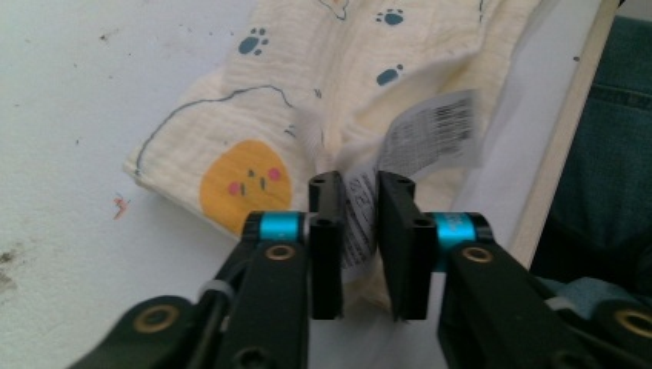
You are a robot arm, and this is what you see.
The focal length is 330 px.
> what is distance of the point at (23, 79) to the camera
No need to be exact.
8 inches from the camera.
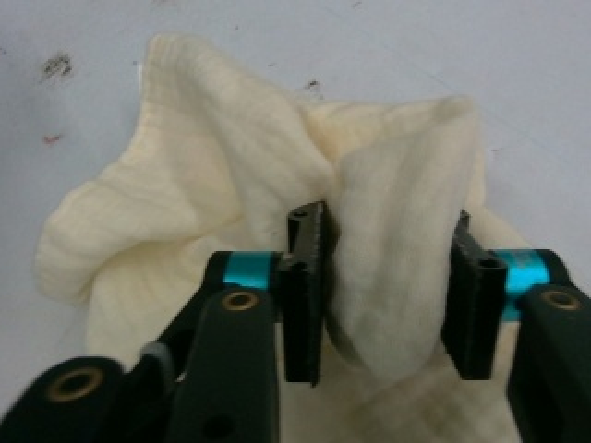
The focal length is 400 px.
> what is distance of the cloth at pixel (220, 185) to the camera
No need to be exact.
6 inches from the camera.
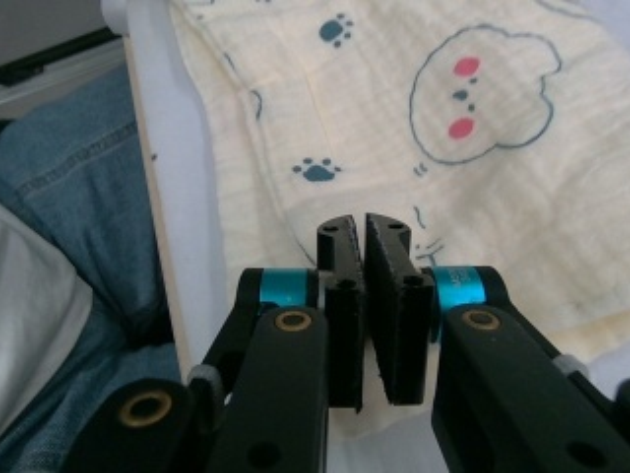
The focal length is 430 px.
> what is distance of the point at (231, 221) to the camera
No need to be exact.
6 inches from the camera.
